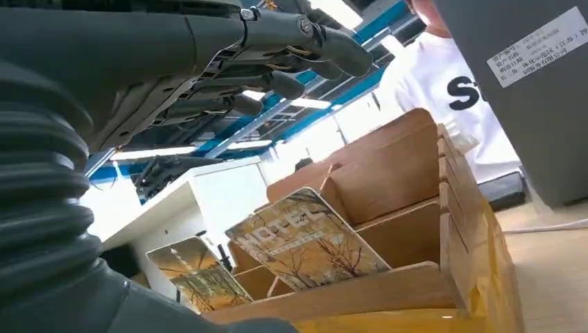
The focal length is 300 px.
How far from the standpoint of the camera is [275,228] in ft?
0.41

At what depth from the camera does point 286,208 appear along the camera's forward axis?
0.387 feet

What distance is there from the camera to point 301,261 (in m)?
0.13

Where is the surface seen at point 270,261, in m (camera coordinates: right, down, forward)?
(-0.014, 0.042, 0.141)

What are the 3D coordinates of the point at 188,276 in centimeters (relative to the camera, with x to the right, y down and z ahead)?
(-6.6, 6.1, 17.3)

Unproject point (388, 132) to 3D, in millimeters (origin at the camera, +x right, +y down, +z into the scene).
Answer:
(70, -32, 241)

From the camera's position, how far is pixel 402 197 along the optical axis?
23.0 cm

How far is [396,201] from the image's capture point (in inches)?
9.18

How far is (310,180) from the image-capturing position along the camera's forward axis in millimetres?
284

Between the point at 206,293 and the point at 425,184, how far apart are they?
0.549 ft

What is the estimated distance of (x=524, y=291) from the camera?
183 mm

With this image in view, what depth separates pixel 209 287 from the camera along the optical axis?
0.17 metres

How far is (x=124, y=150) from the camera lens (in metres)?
2.31
